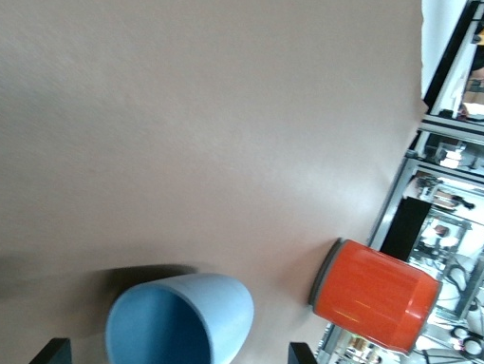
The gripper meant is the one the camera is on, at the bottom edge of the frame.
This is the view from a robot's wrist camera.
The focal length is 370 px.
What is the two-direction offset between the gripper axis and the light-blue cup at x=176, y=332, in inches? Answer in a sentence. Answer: The alignment correction needed for the light-blue cup at x=176, y=332 in gripper coordinates is 0.4 inches left and 1.0 inches down.
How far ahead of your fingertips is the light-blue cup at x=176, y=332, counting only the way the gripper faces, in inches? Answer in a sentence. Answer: Depth-wise, along the approach, the light-blue cup at x=176, y=332 lies in front of the fingers by 3.9 inches.
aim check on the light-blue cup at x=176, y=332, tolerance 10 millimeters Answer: No.
